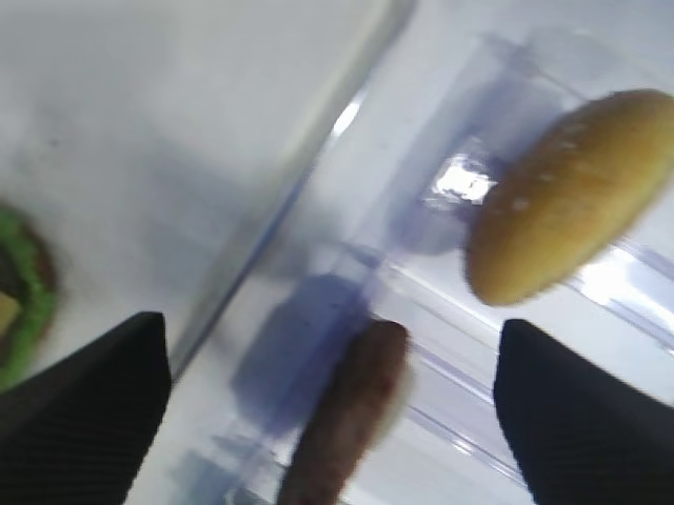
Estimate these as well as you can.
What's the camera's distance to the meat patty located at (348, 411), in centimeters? About 19.2 cm.
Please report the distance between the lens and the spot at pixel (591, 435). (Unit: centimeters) 8.2 cm from the camera.
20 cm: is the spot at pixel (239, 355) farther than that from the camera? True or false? true
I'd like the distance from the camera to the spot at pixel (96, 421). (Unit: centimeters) It's about 8.9 cm away.
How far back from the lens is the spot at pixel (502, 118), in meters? The spot at pixel (502, 118) sits about 0.249 m away.
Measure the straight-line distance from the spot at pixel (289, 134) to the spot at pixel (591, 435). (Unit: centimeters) Around 20.6 cm.
